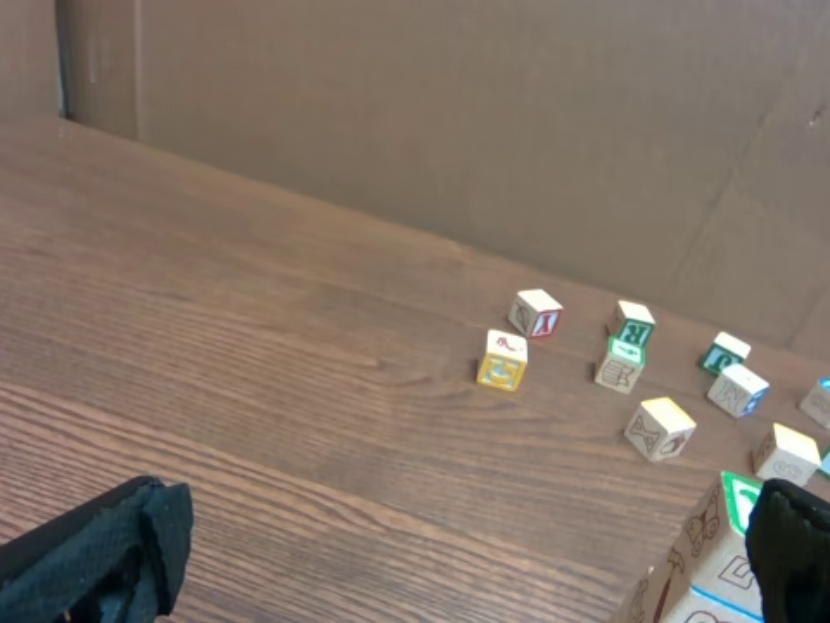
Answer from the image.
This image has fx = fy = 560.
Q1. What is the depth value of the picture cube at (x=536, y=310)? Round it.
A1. about 0.47m

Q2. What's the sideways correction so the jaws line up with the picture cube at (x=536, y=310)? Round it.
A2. right by 0.07m

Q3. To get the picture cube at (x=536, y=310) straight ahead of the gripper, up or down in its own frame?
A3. down

